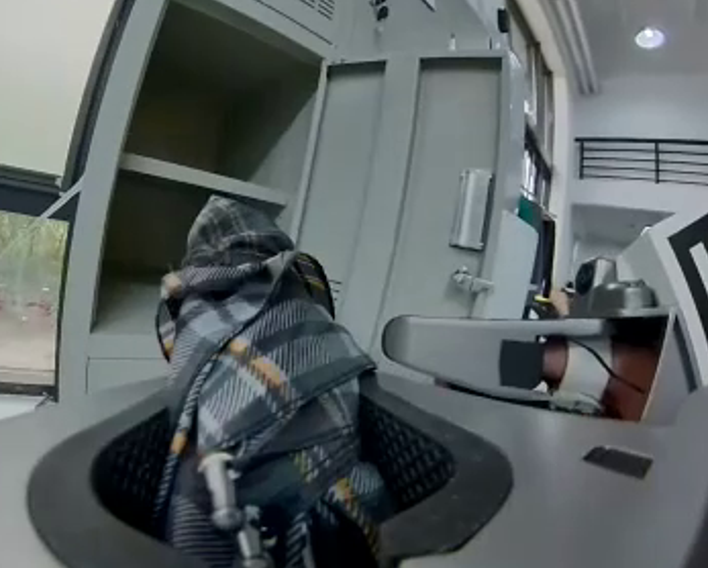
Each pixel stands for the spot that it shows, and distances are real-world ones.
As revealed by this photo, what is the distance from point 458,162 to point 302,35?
0.285 m

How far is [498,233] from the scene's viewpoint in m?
0.344

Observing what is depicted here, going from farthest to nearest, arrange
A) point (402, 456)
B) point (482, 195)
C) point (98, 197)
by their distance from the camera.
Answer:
point (482, 195) > point (98, 197) > point (402, 456)

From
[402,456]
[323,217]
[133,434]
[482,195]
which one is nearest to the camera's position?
[133,434]

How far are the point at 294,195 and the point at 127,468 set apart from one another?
17.19 inches

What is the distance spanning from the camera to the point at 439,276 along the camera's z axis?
37.8 cm

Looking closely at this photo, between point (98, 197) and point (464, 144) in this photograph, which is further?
point (464, 144)

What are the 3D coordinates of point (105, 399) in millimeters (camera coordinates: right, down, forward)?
(-69, 37, 69)

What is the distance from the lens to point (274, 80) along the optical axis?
1.584 feet

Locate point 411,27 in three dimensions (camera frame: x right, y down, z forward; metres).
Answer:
(0.154, -0.524, 0.531)

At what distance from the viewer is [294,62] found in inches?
15.67

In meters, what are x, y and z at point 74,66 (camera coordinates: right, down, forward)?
(-0.826, -0.659, 0.533)

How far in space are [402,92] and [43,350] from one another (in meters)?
1.236

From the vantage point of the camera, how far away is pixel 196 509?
6.8 centimetres

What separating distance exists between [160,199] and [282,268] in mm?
681

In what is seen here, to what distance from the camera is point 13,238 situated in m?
0.554

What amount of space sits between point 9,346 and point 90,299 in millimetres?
921

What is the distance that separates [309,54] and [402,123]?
0.186m

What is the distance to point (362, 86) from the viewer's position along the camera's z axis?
39.3cm

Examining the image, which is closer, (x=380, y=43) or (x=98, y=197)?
(x=98, y=197)

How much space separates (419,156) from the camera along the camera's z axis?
38.0 cm

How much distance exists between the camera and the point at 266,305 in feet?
0.299
